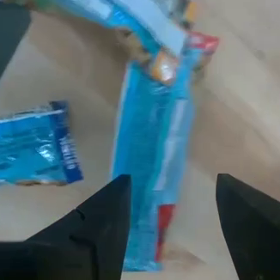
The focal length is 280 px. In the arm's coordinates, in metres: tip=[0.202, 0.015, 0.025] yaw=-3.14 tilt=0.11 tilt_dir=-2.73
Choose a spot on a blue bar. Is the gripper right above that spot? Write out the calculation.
Blue bar: at (145, 187)
Spot straight below the gripper: (166, 161)
Gap right in the image ≈ -0.010 m
Gap up in the image ≈ -0.014 m
Image right, in the arm's axes = (cos(yaw), sin(yaw)) = (cos(-3.14), sin(-3.14)) = (-1.000, -0.002)
Image up, in the arm's axes = (-sin(yaw), cos(yaw)) = (0.002, -1.000)
Move = gap right × image right + gap up × image up = -0.010 × (-1.000, -0.002) + (-0.014) × (0.002, -1.000) = (0.010, 0.014) m
New position = tip + move = (0.202, 0.015) + (0.010, 0.014) = (0.212, 0.029) m
Length of the move = √(0.010² + 0.014²) = 0.017 m
Lined up (within 0.02 m)? 0.017 < 0.02, so yes
